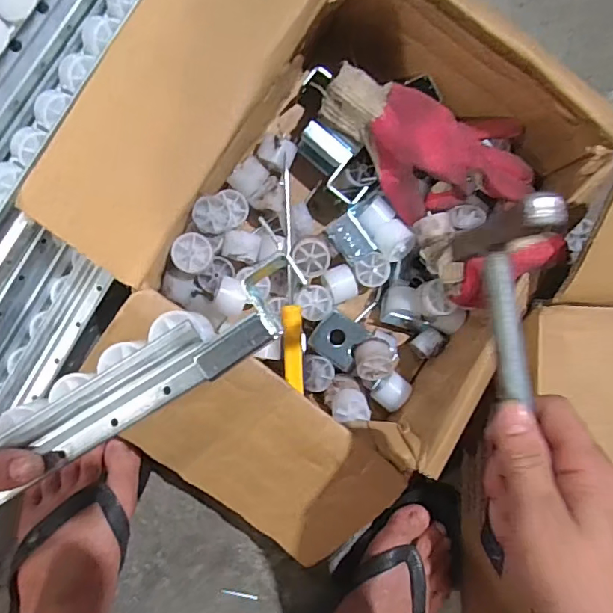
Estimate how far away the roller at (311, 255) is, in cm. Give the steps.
Endpoints: (312, 236), (312, 279)
Actual size ≈ 3.9 cm
Apparent size = 279 - 236 = 43 px
Focal length ≈ 490 px
Depth = focal length · actual size / apparent size = 490 · 3.9 / 43 = 44.4 cm
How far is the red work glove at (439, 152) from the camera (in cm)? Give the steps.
Endpoints: (320, 113), (532, 189)
Actual size ≈ 20.8 cm
Apparent size = √((532 - 320)² + (189 - 113)²) = 225 px
Depth = focal length · actual size / apparent size = 490 · 20.8 / 225 = 45.3 cm
